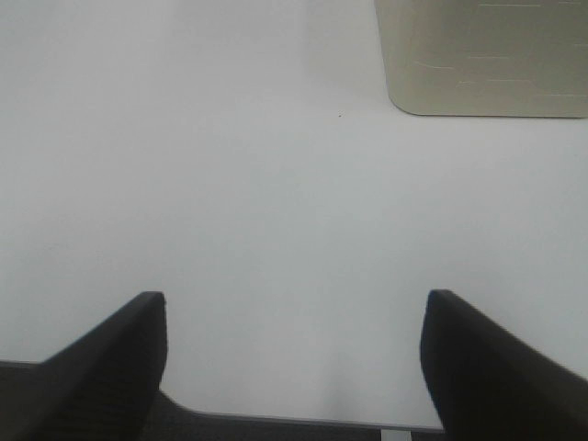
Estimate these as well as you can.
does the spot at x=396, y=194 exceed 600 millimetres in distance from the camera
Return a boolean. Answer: false
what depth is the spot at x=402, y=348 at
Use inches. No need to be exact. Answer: 12 inches
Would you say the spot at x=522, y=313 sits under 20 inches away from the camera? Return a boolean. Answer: true
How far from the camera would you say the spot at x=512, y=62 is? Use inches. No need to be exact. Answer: 14 inches
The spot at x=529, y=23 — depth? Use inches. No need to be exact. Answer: 13 inches
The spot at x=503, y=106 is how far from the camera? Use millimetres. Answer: 397 millimetres
